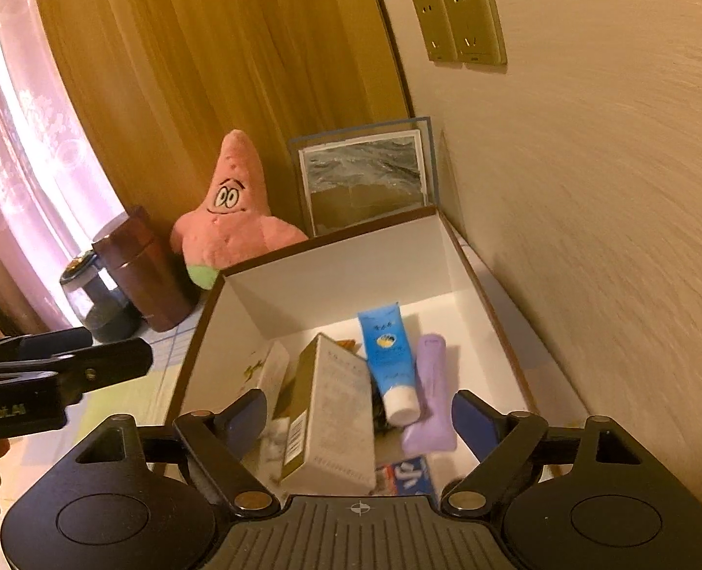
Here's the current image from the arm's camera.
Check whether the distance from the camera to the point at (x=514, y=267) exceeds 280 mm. yes
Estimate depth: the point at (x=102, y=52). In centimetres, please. 37.9 cm or so.
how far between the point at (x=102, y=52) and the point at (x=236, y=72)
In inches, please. 9.2 in
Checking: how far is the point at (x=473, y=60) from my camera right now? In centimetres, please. Roughly 26.6 cm.
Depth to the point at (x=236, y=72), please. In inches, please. The depth is 17.9 in.
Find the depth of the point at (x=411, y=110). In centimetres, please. 53.3 cm, roughly.
